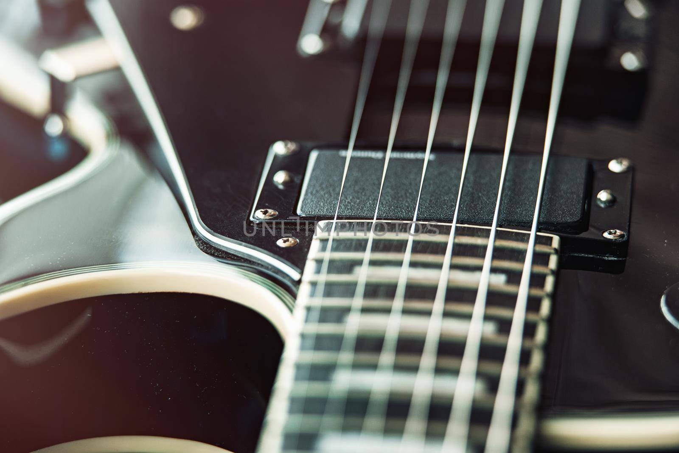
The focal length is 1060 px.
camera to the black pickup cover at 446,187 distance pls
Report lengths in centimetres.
roughly 26 centimetres
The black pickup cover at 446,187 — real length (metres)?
roughly 0.07 metres
